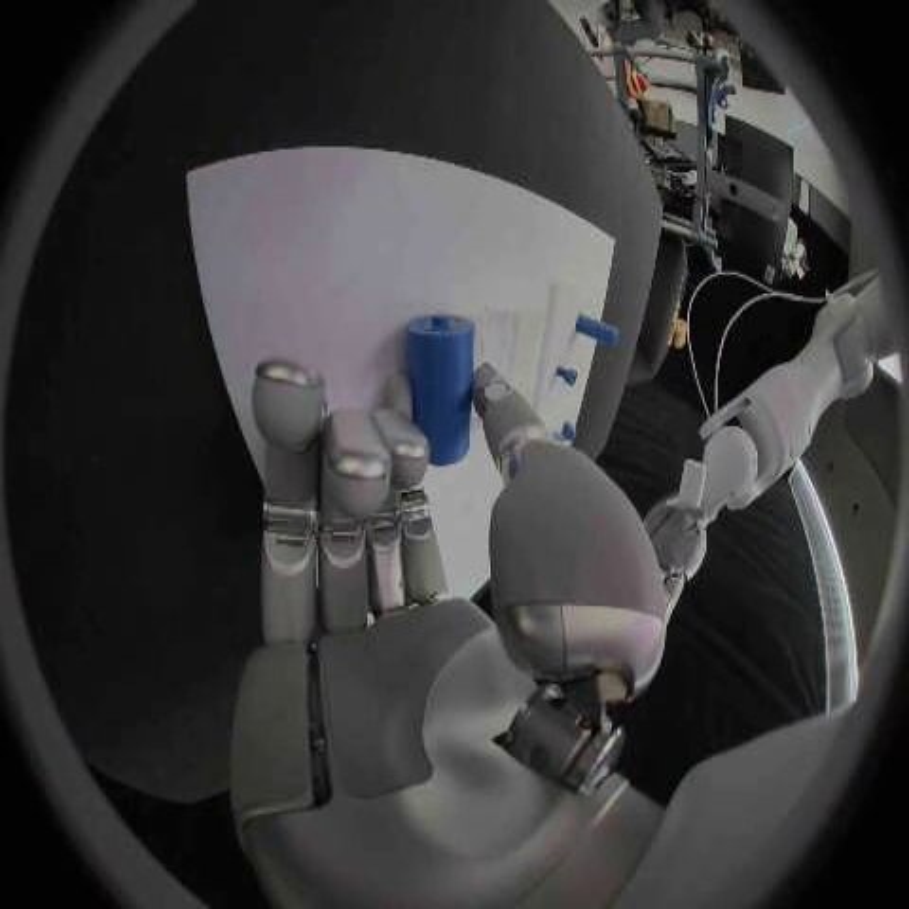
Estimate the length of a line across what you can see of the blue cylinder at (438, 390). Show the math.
True size ≈ 2.7 cm
Opposite edges: (411, 390), (470, 390)
Apparent size = 470 - 411 = 59 px
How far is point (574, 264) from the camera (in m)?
0.189
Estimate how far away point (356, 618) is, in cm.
8.5
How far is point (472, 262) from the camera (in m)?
0.126
